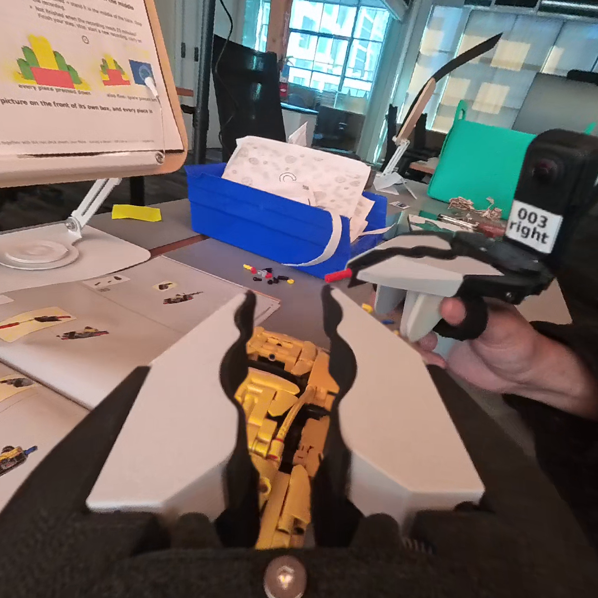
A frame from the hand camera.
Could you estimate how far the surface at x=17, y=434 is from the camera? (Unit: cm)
21.5
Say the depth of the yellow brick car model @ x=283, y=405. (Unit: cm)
21.4
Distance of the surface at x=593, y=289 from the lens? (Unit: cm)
103.9
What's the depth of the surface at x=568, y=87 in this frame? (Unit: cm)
522.3
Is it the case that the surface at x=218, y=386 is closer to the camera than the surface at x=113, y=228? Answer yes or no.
yes
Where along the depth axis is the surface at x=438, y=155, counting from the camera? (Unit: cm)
354.1
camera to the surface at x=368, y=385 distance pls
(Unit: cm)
8.6
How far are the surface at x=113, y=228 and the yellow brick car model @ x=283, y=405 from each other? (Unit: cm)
49.0
